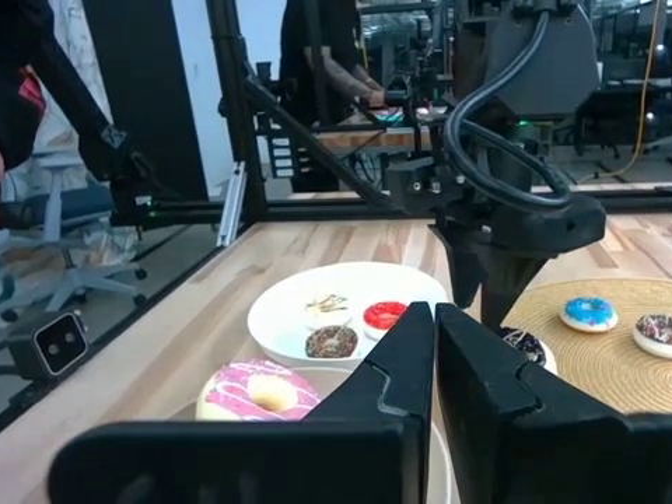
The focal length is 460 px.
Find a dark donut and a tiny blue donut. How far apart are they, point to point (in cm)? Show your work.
Dark donut: pixel (332, 342), depth ≈ 39.8 cm
Tiny blue donut: pixel (590, 315), depth ≈ 41.8 cm
Offset across the image ≈ 23.5 cm
Depth offset = 41.8 - 39.8 = 2.0 cm
Distance = √(offset across the image² + depth offset²) = √(23.5² + 2.0²) = 23.6 cm
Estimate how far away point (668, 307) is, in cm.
44.8
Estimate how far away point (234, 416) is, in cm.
26.3
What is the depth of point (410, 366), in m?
0.07
